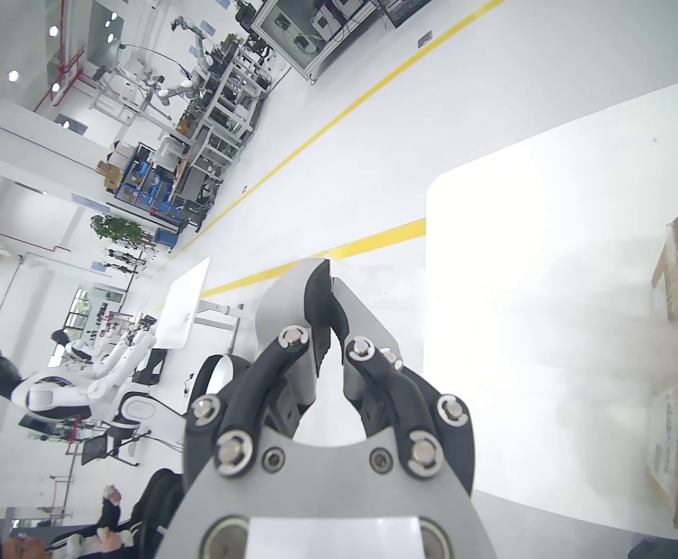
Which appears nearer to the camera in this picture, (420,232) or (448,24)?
(420,232)

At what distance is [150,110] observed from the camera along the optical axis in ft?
14.789

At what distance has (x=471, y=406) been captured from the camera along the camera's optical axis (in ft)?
1.287

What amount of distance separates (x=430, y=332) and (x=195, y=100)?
5227 millimetres

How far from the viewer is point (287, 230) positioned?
7.436 ft

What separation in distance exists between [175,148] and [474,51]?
4.760 metres

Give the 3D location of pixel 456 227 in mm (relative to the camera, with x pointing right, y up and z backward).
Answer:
(256, 108, -507)

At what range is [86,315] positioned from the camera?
6044mm

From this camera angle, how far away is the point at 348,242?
1.635 metres

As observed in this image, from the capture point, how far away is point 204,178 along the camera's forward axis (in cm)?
458.4

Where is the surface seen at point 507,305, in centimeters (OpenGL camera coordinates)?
(28.6, -3.9, -40.0)

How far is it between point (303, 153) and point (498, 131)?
71.76 inches

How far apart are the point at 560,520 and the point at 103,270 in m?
8.705

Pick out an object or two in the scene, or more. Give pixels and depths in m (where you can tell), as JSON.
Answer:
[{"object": "table", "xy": [529, 237], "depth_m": 0.406}, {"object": "box", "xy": [666, 264]}]

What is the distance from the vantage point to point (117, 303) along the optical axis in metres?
6.495

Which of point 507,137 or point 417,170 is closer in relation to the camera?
point 507,137

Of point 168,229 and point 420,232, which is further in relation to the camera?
point 168,229

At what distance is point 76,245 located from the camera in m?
5.833
